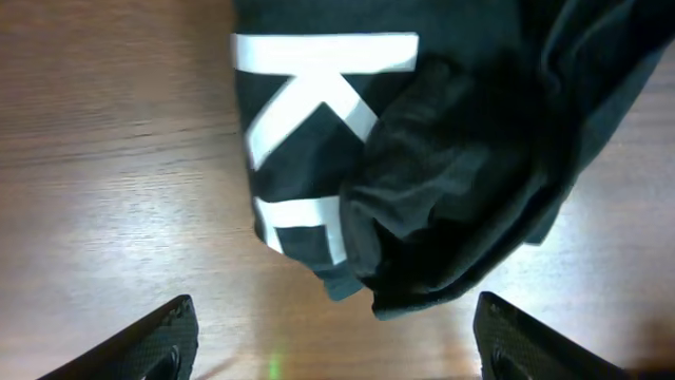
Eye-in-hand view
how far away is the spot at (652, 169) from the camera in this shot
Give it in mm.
Estimated at 232 mm.
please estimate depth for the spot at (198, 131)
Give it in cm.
Around 20.8 cm.
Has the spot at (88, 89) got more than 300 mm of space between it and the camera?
No.
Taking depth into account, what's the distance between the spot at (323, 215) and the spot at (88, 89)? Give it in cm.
Roughly 16.1 cm in a straight line.
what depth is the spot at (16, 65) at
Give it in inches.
7.2 in.
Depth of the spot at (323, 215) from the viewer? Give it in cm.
13.6 cm from the camera.
